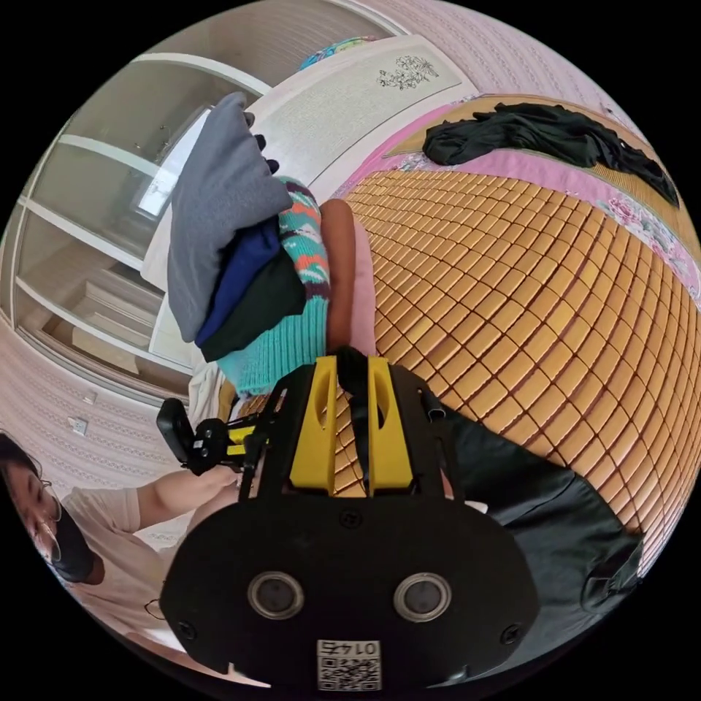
the point at (396, 380) depth:
9.5 centimeters
the point at (396, 380) / the point at (409, 251) distance:
28.3 centimeters
sensor-to-point at (420, 364) distance:
22.4 centimeters
